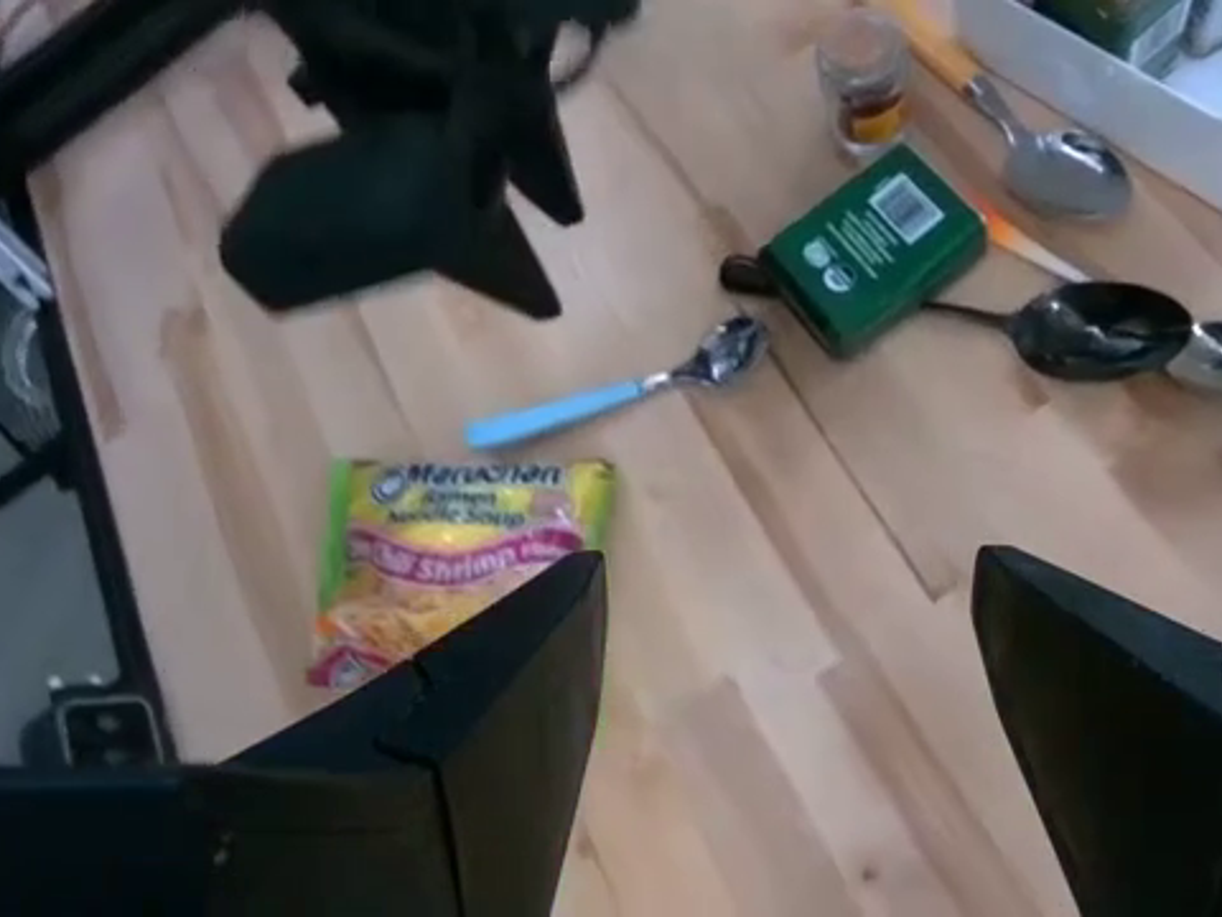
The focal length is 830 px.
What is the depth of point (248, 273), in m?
0.207
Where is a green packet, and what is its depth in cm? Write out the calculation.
Location: (874, 235)
Edge pixels: (796, 310), (952, 192)
Size in pixels = sqrt((952 - 796)^2 + (310 - 192)^2) = 196 px
Actual size: about 8.2 cm
Distance = focal length * actual size / size in pixels = 830 * 8.2 / 196 = 34.7 cm
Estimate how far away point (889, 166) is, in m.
0.358
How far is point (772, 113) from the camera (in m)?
0.418
